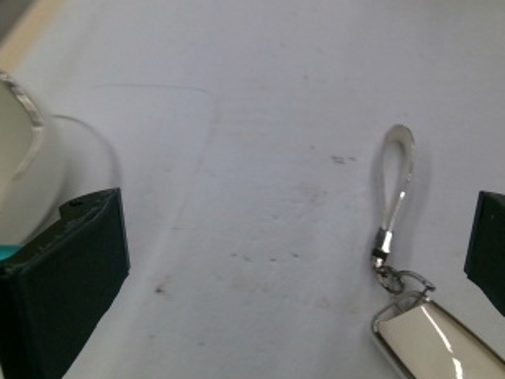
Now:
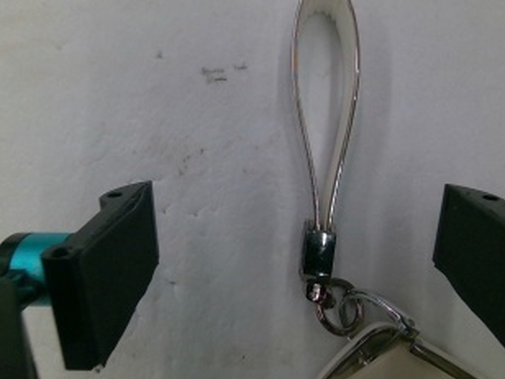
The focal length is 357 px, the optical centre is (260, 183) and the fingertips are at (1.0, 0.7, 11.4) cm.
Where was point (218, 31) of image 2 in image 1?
[344, 142]
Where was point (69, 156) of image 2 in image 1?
[255, 183]
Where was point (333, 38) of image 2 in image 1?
[402, 152]
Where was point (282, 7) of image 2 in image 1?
[378, 136]
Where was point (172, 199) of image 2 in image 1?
[304, 213]
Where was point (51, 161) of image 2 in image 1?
[245, 184]
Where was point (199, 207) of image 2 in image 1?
[318, 219]
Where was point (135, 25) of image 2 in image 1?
[303, 132]
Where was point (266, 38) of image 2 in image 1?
[368, 148]
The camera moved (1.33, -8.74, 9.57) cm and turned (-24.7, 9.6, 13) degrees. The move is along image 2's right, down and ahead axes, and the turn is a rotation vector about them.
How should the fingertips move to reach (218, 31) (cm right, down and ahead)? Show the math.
Same point in image 1: (344, 142)
Lens distortion: small
Without the rotation = (344, 142) rotated by (24.7, -9.6, -13) degrees = (259, -44)
Parallax in y = -44 - 31 = -75 px
Pixels from centre = -44 - 183 = -227 px
Depth = (focal length · move down - pixels from centre · move ahead) / parallax = (357 · (-8.74) - (-227) · 9.57) / (-75) = (-3120.18 - (-2172.39)) / (-75) = -947.79 / (-75) = 12.6 cm
Right of the camera = (x - centre x) · depth / focal length = (218 - 260) · 12.6 / 357 = -1.5 cm
Down from the camera = (y - centre y) · depth / focal length = (31 - 183) · 12.6 / 357 = -5.4 cm
From the fingertips = (right, down, depth) - fingertips = (-1.5, -5.4, 12.6) - (1.0, 0.7, 11.4) = (-2.5, -6.1, 1.2) cm
Between the fingers? no
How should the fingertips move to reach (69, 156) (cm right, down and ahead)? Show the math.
Same point in image 1: (255, 183)
Lens distortion: small
Without the rotation = (255, 183) rotated by (24.7, -9.6, -13) degrees = (172, 27)
Parallax in y = 27 - 156 = -129 px
Pixels from centre = 27 - 183 = -156 px
Depth = (focal length · move down - pixels from centre · move ahead) / parallax = (357 · (-8.74) - (-156) · 9.57) / (-129) = (-3120.18 - (-1492.92)) / (-129) = -1627.26 / (-129) = 12.6 cm
Right of the camera = (x - centre x) · depth / focal length = (69 - 260) · 12.6 / 357 = -6.7 cm
Down from the camera = (y - centre y) · depth / focal length = (156 - 183) · 12.6 / 357 = -1.0 cm
From the fingertips = (right, down, depth) - fingertips = (-6.7, -1.0, 12.6) - (1.0, 0.7, 11.4) = (-7.7, -1.7, 1.2) cm
Between the fingers? no
